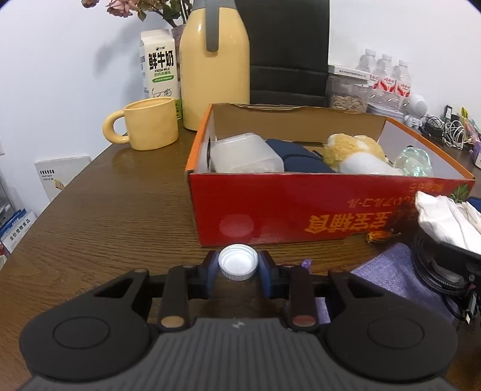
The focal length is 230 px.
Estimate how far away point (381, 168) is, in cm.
20.0
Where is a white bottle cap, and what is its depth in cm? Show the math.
Position in the image: (237, 266)
Edge pixels: (238, 244), (238, 281)
Size in pixels = 281 - 244 = 37 px
Actual size ~ 2.7 cm
Depth = focal length * actual size / size in pixels = 230 * 2.7 / 37 = 16.8 cm
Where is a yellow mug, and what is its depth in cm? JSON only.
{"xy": [150, 126], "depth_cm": 33.4}
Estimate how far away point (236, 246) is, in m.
0.17
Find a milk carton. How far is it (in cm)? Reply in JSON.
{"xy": [159, 69], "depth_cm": 41.6}
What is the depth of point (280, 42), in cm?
42.2
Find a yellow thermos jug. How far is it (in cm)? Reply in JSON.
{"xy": [215, 66], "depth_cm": 34.0}
